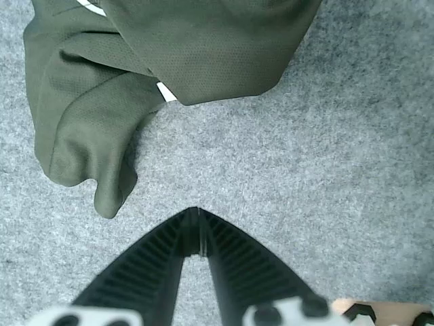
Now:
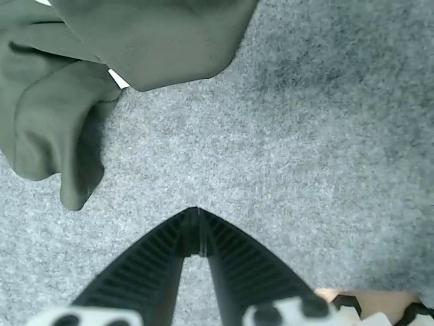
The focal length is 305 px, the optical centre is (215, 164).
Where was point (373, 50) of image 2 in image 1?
[415, 78]
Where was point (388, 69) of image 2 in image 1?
[427, 98]
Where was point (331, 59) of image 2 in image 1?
[374, 84]
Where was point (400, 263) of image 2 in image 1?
[417, 277]
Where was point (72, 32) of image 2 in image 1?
[130, 46]
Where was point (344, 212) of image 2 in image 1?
[370, 229]
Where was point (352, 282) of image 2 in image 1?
[371, 293]
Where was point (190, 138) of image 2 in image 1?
[227, 151]
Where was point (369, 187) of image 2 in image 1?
[396, 207]
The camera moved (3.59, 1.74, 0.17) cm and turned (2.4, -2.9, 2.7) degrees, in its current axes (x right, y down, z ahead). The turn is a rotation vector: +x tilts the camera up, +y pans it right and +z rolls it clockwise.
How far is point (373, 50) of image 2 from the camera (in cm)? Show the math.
Match in image 1: (415, 78)
Lens distortion: small
Without the rotation = (415, 78) rotated by (-2.4, 2.9, -2.7) degrees = (431, 79)
Shift in x = 431 - 373 = 58 px
Pixels from centre = 431 - 215 = 216 px
Depth = (focal length · move right - pixels from centre · move ahead) / shift = (305 · 3.59 - 216 · 0.17) / 58 = (1094.95 - 36.72) / 58 = 1058.23 / 58 = 18.2 cm
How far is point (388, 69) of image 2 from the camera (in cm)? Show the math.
Match in image 1: (427, 98)
Lens distortion: small
Without the rotation = (427, 98) rotated by (-2.4, 2.9, -2.7) degrees = (445, 99)
Shift in x = 445 - 388 = 57 px
Pixels from centre = 445 - 215 = 230 px
Depth = (focal length · move right - pixels from centre · move ahead) / shift = (305 · 3.59 - 230 · 0.17) / 57 = (1094.95 - 39.1) / 57 = 1055.85 / 57 = 18.5 cm
